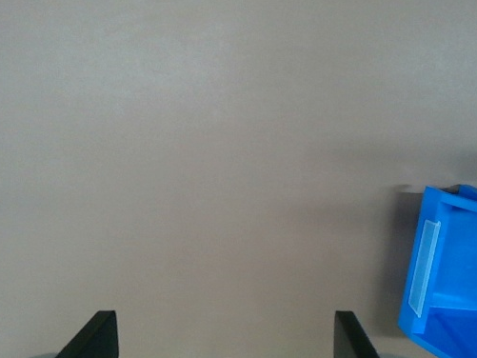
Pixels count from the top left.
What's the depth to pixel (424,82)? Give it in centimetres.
About 55.7 cm

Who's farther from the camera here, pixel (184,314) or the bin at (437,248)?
Pixel (184,314)

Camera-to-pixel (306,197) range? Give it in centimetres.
About 60.9 cm

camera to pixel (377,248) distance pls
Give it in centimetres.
About 61.6 cm

